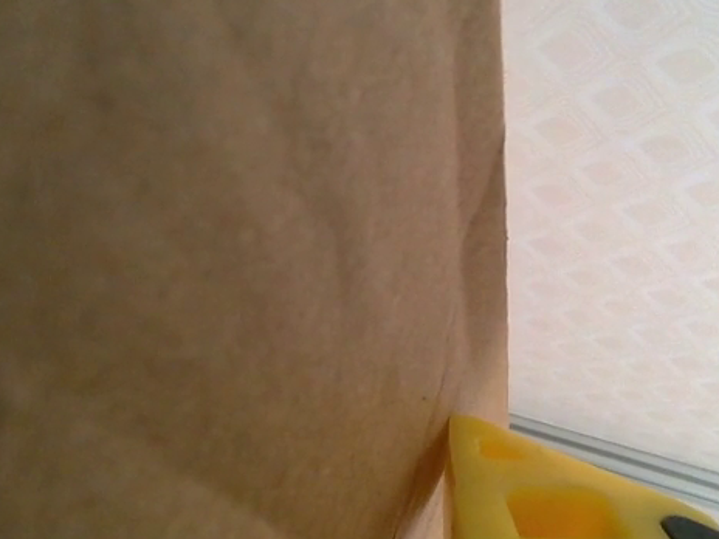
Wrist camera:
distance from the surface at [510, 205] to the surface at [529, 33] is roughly 15.9 cm
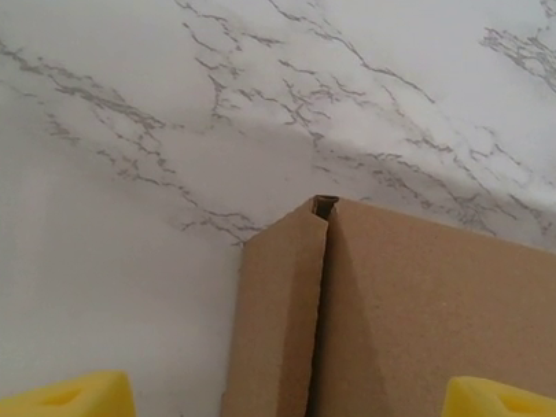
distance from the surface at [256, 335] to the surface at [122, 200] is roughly 6.1 cm
